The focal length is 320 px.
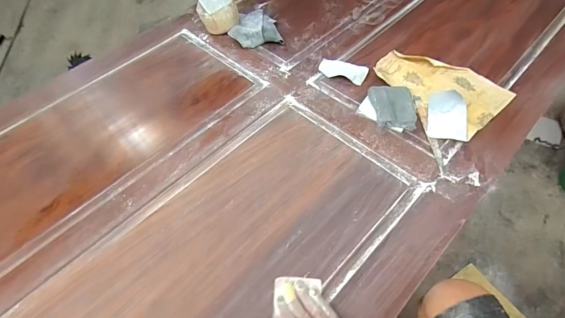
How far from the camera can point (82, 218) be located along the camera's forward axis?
1.795ft

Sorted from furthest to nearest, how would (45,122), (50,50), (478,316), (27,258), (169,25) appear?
(50,50)
(169,25)
(45,122)
(27,258)
(478,316)

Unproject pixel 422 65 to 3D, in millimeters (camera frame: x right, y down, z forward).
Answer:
(315, -212, 736)

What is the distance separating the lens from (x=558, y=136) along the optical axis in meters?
1.116

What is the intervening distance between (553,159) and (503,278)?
1.595 feet

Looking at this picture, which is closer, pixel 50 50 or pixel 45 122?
pixel 45 122

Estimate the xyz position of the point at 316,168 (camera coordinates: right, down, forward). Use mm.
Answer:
(62, 17, 593)

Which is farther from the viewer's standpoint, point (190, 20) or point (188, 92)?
point (190, 20)

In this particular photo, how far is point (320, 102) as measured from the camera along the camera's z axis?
2.279 ft

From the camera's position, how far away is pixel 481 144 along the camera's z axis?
61.5cm

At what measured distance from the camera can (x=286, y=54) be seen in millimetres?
787

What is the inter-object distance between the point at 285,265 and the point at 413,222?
224 mm

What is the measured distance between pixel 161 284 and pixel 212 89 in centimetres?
42.5

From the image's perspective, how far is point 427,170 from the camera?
58.6cm

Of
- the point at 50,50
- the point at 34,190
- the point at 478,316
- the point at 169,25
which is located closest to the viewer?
the point at 478,316

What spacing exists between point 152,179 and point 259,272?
0.268m

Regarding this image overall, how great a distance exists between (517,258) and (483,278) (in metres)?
0.136

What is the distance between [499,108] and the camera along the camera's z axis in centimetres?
66.5

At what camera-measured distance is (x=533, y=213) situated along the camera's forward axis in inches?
37.91

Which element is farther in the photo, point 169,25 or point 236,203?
point 169,25

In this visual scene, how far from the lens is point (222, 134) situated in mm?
651

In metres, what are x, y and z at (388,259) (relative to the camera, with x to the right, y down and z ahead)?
(0.163, 0.156, 0.496)

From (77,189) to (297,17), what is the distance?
680 mm
